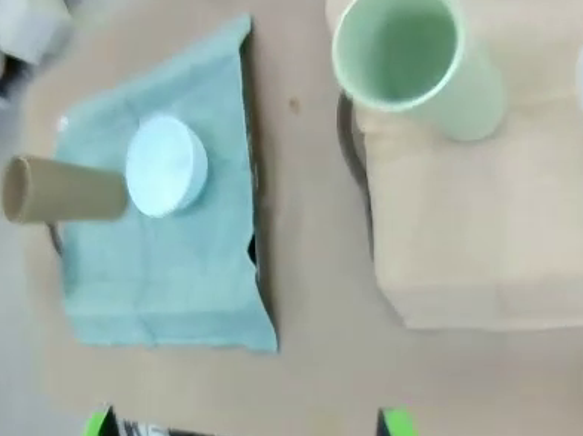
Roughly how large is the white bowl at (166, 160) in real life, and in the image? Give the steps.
Actual size: about 11.5 cm
Opposite edges: (166, 114), (166, 215)
Size in pixels = 215 - 114 = 101 px
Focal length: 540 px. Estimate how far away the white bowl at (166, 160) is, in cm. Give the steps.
Depth = focal length * actual size / size in pixels = 540 * 11.5 / 101 = 61.5 cm
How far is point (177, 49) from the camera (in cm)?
64.8
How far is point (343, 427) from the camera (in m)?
0.526
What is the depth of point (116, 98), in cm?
72.5
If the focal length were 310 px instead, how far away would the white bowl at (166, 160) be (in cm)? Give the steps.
Depth = focal length * actual size / size in pixels = 310 * 11.5 / 101 = 35.3 cm
